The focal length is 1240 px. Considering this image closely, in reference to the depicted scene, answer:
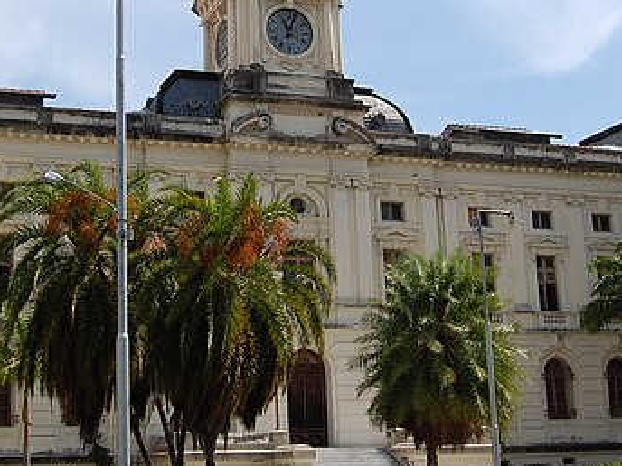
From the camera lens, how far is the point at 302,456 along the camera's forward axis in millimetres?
41975

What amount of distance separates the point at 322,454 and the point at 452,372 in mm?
9661

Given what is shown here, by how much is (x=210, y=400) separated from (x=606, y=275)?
2578 centimetres

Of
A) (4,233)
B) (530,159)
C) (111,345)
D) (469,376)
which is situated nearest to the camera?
(111,345)

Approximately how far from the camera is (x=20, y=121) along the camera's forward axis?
152 feet

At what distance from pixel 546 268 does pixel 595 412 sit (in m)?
6.43

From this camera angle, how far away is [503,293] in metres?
53.4

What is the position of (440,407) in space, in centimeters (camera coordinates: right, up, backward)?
(381, -516, -3762)

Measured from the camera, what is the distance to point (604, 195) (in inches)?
2238

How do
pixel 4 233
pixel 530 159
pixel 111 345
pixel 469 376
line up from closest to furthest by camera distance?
pixel 111 345 → pixel 469 376 → pixel 4 233 → pixel 530 159

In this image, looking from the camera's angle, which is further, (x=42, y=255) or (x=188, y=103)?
(x=188, y=103)

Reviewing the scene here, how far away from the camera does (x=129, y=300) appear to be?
26.2 meters

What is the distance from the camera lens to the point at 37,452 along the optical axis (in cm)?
4396

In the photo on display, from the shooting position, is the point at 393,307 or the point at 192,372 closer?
the point at 192,372

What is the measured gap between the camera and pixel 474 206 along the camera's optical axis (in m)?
53.9

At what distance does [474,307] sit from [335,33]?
16.7 metres

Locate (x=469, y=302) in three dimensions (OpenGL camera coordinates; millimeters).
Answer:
(4897, -2143, -39254)

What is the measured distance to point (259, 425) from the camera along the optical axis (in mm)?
46548

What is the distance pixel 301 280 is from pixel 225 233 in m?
3.45

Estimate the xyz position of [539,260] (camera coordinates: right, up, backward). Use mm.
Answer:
(9966, -1186, -55255)

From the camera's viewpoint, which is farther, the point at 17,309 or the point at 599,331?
the point at 599,331

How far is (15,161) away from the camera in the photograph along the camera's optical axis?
4633cm

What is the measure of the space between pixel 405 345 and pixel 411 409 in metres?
1.90
